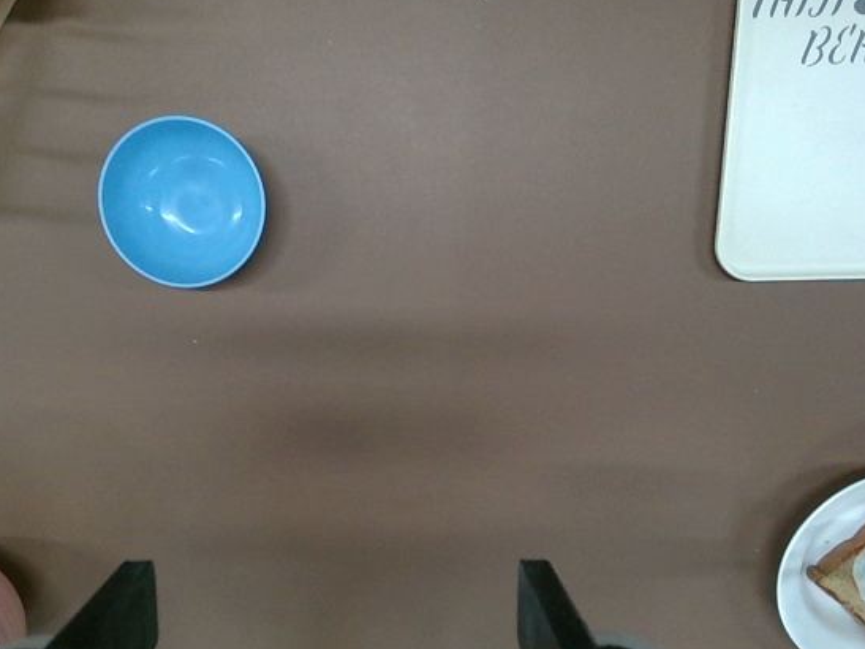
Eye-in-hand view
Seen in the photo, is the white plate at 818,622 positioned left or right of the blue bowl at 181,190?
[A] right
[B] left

A

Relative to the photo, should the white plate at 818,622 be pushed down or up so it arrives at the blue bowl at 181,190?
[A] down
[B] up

B

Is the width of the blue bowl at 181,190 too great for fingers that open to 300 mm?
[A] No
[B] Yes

A

